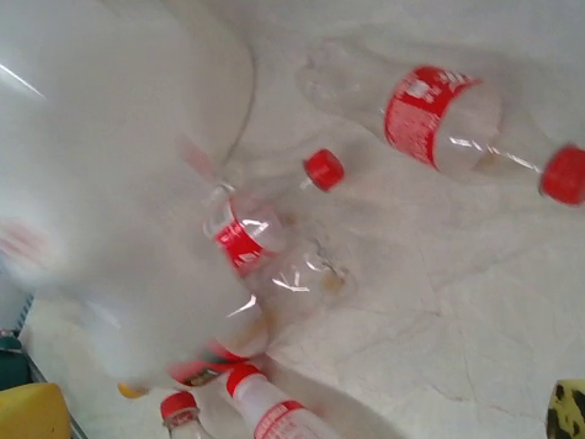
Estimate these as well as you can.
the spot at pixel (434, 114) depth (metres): 0.290
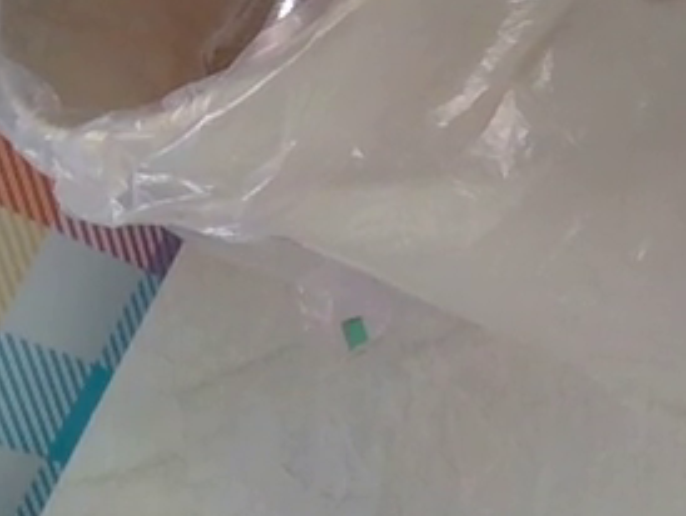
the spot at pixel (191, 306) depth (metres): 0.725
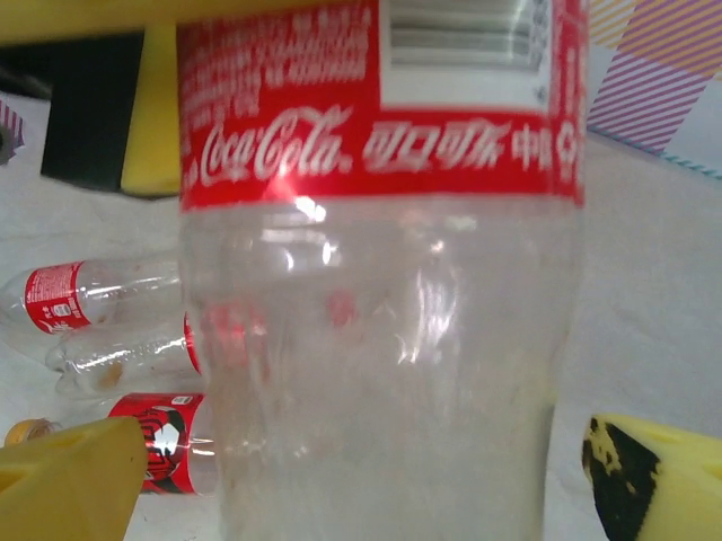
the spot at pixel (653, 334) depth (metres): 0.368
